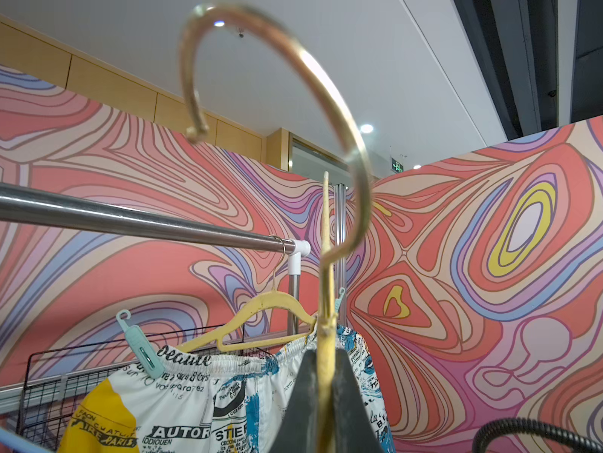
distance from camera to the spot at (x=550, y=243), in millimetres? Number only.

531

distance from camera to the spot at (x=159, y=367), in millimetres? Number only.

303

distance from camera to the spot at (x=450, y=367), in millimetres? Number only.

654

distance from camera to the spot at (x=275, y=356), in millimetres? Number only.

362

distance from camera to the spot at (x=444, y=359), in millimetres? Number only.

668

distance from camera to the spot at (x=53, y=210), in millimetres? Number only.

190

